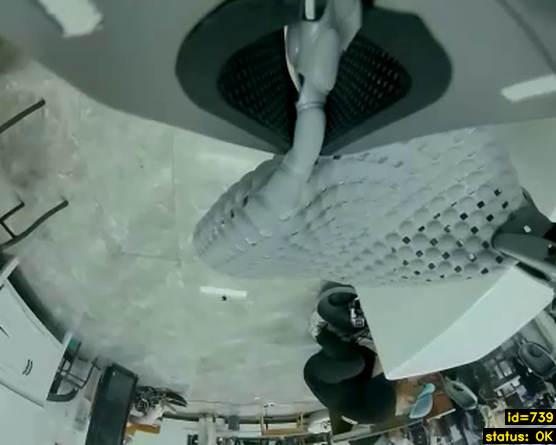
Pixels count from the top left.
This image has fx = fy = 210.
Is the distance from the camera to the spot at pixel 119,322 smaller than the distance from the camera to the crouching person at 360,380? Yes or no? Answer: no
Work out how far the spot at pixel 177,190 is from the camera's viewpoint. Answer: approximately 79.3 centimetres
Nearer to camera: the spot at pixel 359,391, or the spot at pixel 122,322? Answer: the spot at pixel 359,391
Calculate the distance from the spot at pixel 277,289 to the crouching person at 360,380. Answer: approximately 69.4 centimetres
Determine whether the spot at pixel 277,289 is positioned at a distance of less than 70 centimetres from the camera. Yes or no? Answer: no
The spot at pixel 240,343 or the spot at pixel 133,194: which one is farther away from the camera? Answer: the spot at pixel 240,343
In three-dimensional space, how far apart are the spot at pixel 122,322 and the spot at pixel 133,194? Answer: approximately 107.6 centimetres
